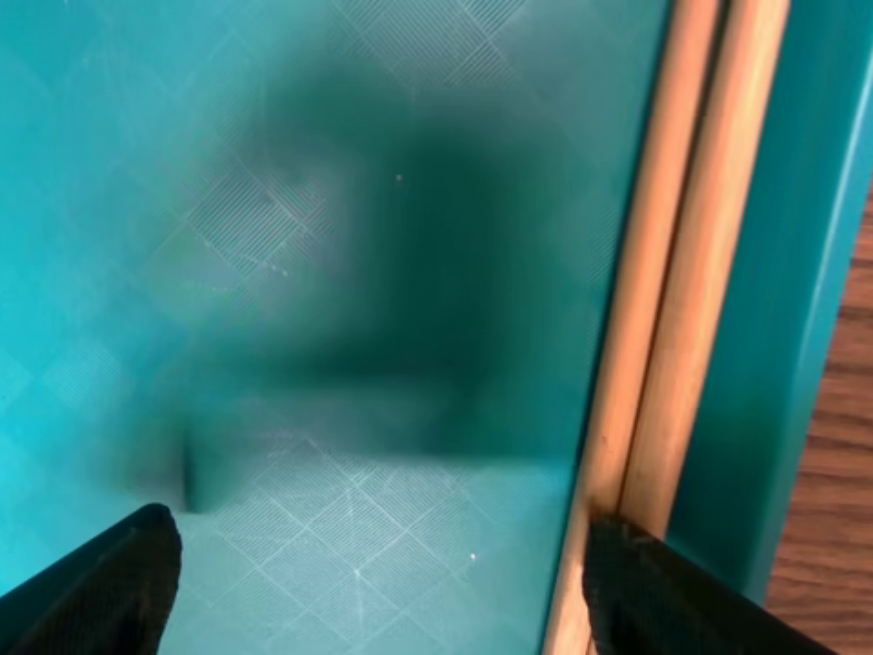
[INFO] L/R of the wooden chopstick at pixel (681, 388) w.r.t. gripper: right
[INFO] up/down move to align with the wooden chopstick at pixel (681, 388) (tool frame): up by 1 inch
